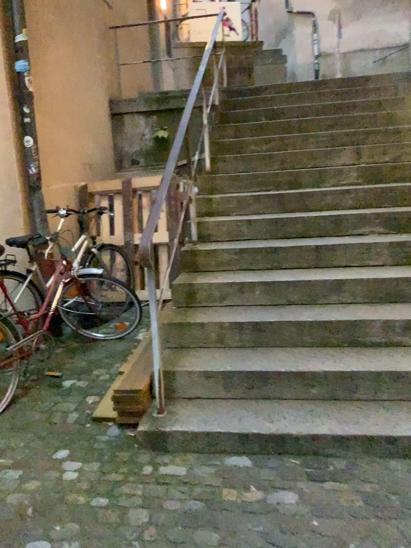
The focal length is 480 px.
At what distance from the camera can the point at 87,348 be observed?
11.7 ft

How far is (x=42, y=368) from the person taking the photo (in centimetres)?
318

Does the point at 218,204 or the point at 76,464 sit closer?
the point at 76,464

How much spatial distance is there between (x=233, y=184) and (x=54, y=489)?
2913 mm

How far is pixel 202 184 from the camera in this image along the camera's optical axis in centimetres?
431

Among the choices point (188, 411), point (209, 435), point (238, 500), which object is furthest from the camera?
point (188, 411)

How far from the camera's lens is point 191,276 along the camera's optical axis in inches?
129

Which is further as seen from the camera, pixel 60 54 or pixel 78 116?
pixel 78 116

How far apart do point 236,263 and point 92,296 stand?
1108 millimetres

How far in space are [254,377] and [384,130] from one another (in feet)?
10.6

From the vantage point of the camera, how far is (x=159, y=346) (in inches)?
110

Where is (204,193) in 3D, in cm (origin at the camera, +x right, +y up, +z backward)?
(-1, 71, -419)

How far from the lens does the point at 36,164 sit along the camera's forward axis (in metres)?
3.75

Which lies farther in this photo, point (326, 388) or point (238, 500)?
point (326, 388)

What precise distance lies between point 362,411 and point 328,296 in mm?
816

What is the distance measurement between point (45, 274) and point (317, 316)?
7.05 ft

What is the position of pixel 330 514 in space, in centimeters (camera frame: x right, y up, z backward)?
(48, -91, -181)

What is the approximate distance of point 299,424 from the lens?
225 centimetres

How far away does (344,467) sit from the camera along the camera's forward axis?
2.05 m

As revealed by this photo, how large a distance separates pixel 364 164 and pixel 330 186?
462mm

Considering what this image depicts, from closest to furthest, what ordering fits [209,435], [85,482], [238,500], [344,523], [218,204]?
[344,523] < [238,500] < [85,482] < [209,435] < [218,204]

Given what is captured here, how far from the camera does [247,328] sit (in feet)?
9.24

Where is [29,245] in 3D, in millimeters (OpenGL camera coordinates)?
(-1357, 224, -3681)
